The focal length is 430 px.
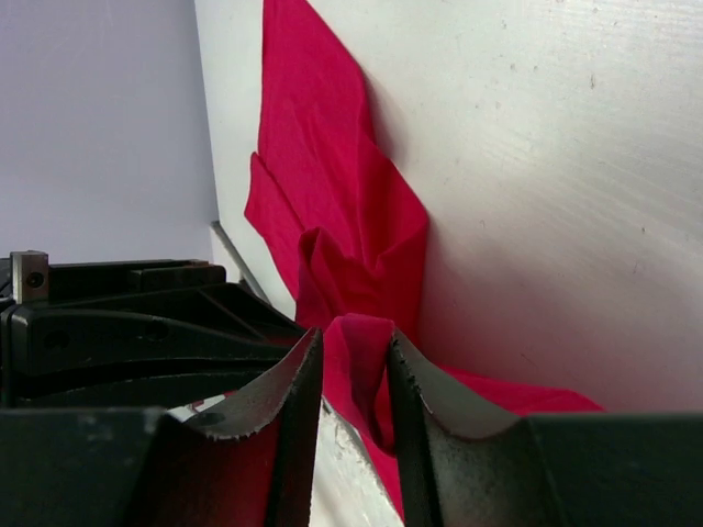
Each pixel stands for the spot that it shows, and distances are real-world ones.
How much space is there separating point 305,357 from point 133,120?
789 mm

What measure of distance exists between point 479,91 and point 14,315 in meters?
0.23

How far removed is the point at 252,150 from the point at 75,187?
39.5 centimetres

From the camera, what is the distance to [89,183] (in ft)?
2.49

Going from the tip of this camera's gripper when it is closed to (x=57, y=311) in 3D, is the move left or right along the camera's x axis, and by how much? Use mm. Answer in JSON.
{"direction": "left", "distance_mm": 104}

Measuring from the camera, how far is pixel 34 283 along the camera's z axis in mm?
161

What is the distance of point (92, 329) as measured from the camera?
15.6cm

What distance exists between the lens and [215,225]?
90.0 cm

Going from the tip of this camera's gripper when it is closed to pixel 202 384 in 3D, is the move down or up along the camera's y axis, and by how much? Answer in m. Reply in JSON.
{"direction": "down", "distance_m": 0.030}

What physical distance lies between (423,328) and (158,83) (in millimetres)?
671

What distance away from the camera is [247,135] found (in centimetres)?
58.0

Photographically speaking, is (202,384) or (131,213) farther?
(131,213)

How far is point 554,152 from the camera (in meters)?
0.20

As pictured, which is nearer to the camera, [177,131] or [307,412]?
[307,412]

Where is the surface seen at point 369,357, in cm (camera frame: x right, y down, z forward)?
(0.3, 2.9, 14.5)

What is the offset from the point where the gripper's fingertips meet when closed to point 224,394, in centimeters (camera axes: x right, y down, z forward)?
(-5.8, 3.7, 4.1)

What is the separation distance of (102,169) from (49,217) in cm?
12.6

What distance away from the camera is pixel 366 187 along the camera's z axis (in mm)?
316

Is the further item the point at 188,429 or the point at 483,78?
the point at 483,78

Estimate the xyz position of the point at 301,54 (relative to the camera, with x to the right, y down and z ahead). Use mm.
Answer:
(-53, -195, 387)

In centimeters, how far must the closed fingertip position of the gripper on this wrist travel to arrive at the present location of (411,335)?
18.6

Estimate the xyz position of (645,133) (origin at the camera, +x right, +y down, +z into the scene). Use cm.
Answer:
(11.1, -5.4, 16.7)

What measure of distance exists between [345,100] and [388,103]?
0.172 feet

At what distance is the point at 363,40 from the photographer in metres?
0.31

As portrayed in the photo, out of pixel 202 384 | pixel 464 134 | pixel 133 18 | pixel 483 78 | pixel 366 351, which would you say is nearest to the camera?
pixel 366 351

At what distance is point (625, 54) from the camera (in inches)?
6.53

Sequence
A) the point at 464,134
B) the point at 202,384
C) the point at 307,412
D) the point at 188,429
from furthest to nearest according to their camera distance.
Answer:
1. the point at 464,134
2. the point at 202,384
3. the point at 307,412
4. the point at 188,429
